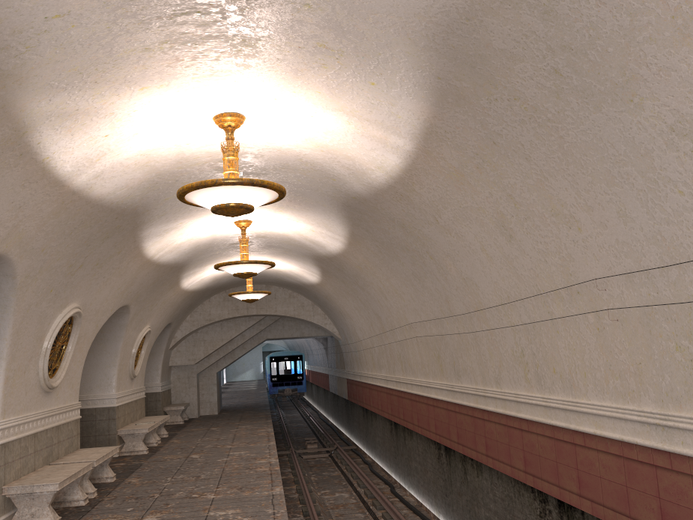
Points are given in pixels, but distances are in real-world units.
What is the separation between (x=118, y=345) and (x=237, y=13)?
33.2 feet

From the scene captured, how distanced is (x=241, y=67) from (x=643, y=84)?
3010mm

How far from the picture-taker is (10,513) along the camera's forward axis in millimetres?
7450

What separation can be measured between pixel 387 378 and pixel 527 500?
700 cm

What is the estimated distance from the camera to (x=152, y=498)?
28.6 ft

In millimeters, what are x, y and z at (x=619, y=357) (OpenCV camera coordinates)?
(2014, 715, 4936)

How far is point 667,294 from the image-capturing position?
420 centimetres

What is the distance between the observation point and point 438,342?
384 inches

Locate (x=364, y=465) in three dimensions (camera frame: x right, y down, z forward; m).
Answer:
(0.44, 5.09, 16.46)

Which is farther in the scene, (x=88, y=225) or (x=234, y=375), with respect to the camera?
(x=234, y=375)

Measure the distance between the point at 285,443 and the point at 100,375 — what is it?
9398 millimetres

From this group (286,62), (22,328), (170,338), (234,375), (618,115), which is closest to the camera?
(618,115)

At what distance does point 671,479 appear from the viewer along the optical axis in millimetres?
4448

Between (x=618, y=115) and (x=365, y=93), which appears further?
(x=365, y=93)

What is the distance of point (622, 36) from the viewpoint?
10.8 feet

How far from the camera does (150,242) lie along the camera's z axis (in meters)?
10.1

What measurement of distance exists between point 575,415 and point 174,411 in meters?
15.7

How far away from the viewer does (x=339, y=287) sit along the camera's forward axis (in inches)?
587

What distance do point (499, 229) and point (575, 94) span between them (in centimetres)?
226

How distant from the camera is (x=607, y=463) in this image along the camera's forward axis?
5.26 meters

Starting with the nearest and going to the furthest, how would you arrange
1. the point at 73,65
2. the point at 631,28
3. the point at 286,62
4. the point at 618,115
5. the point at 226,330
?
the point at 631,28, the point at 618,115, the point at 73,65, the point at 286,62, the point at 226,330

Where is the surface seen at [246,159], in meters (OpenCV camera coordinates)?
(-1.16, -1.15, 7.62)

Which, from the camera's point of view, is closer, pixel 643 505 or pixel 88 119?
pixel 643 505
